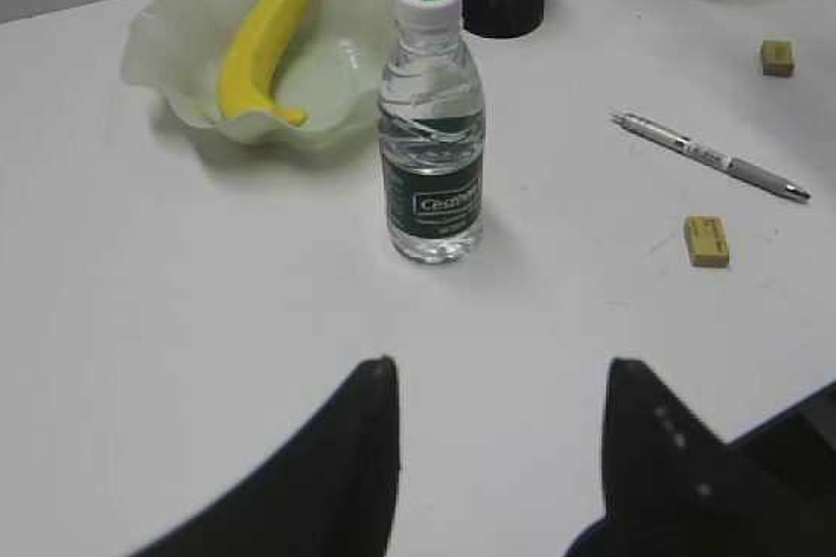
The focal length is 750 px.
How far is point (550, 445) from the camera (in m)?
0.38
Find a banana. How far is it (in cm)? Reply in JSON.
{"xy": [261, 41], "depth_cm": 55.1}
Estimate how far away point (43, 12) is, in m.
0.64
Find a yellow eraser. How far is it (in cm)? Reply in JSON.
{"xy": [707, 245], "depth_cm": 46.1}
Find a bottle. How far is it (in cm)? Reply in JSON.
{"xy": [430, 101], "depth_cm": 36.9}
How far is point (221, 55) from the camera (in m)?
0.58
